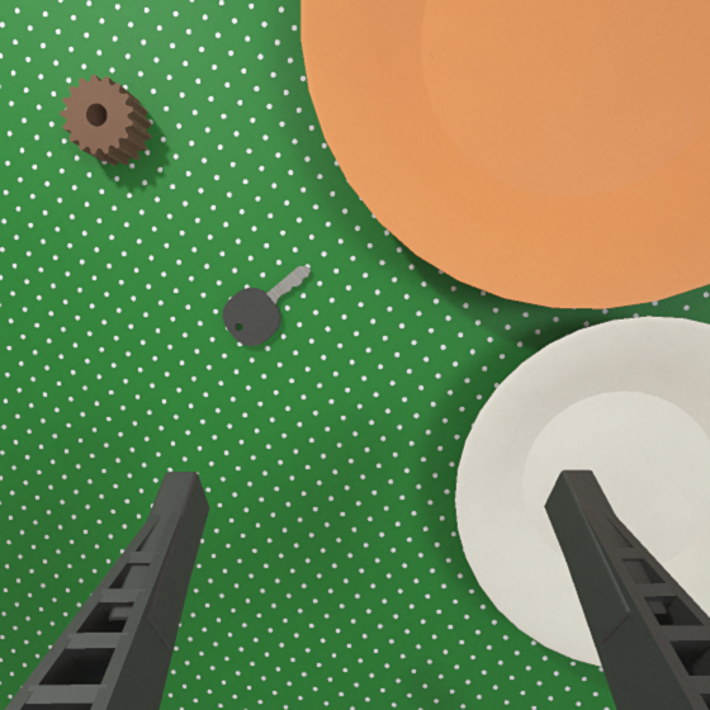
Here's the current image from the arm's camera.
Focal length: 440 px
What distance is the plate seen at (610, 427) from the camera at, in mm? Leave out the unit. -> 206
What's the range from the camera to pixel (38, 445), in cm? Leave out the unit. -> 23.2
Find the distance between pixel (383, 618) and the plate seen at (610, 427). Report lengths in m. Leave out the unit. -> 0.148
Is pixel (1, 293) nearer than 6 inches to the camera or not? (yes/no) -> No.
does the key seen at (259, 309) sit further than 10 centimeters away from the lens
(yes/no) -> Yes.
